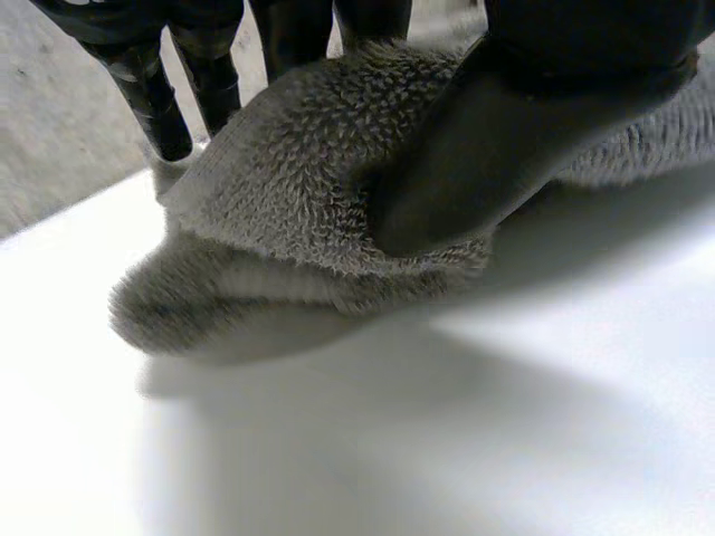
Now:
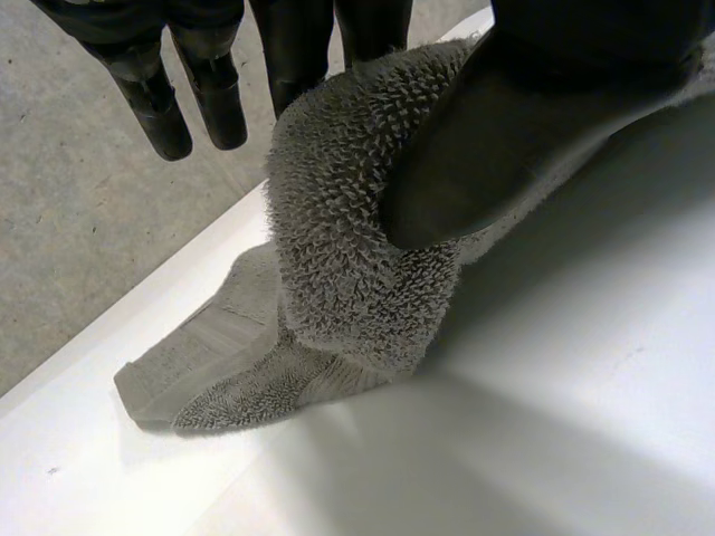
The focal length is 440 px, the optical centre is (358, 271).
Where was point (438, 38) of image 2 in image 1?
hidden
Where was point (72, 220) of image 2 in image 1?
out of view
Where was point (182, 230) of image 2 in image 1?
out of view
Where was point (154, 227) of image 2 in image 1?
out of view
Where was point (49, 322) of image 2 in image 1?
out of view
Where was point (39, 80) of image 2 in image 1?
out of view
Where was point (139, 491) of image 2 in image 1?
out of view
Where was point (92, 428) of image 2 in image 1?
out of view
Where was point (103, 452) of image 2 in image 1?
out of view
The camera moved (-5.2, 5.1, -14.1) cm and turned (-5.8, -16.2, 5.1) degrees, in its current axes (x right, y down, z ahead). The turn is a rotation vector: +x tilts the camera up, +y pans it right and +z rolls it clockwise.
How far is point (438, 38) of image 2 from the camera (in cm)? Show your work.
In image 1: hidden, so can't triangulate
Estimated depth ≈ 93.0 cm
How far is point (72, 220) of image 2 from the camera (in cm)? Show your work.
In image 1: out of view, so can't triangulate
Estimated depth ≈ 61.4 cm
